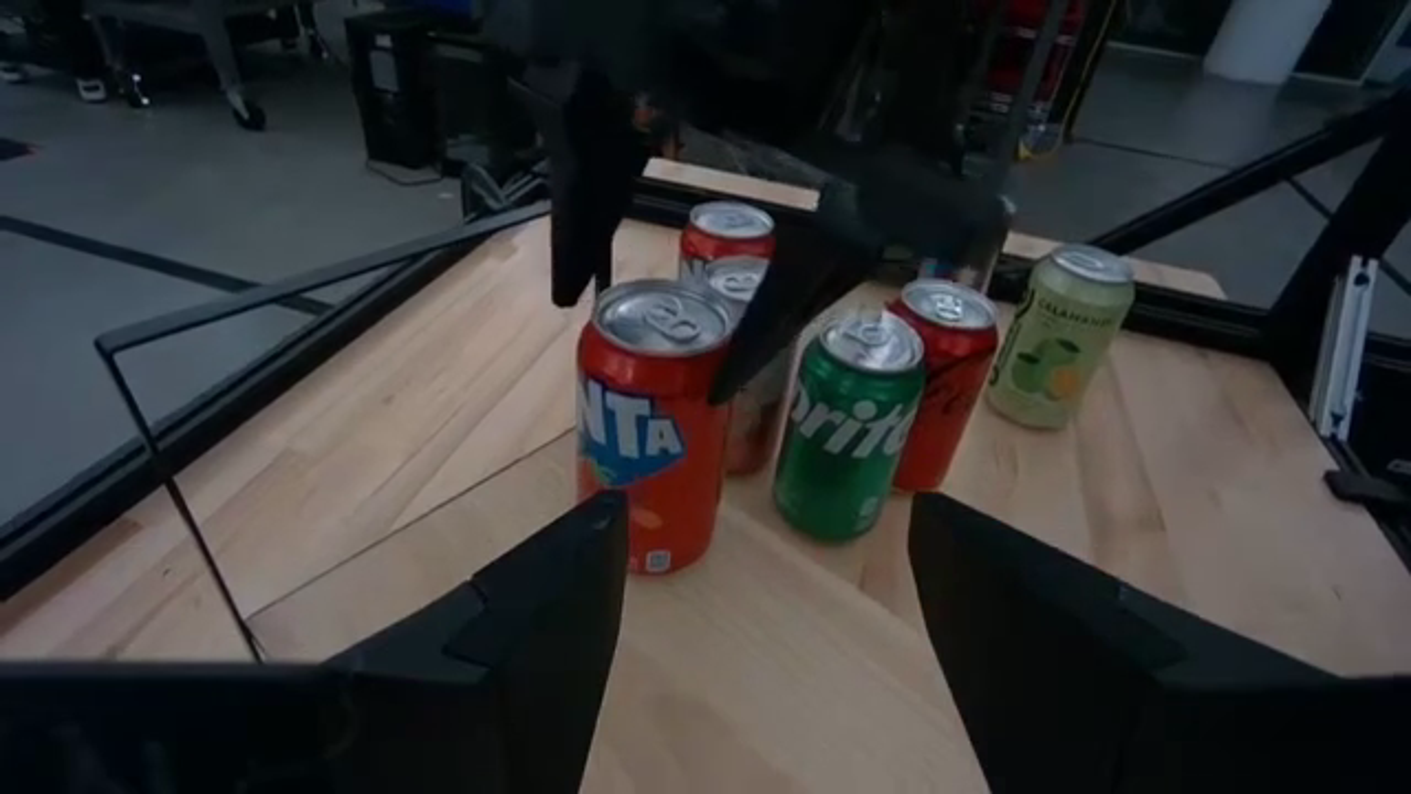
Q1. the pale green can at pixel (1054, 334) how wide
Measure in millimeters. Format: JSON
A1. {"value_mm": 67}

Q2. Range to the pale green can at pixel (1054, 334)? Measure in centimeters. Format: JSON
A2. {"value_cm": 48.0}

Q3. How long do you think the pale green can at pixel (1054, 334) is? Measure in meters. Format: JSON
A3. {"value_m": 0.133}

